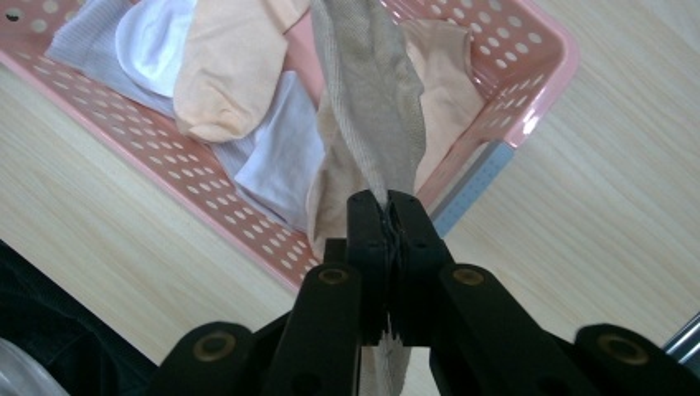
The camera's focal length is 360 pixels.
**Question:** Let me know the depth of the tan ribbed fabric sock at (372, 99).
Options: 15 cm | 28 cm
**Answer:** 15 cm

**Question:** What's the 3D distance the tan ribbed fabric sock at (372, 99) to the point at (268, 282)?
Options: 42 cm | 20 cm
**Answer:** 20 cm

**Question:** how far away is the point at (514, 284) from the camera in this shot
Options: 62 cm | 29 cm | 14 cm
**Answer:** 29 cm

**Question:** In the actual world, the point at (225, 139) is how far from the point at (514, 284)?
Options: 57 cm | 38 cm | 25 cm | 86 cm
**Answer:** 25 cm

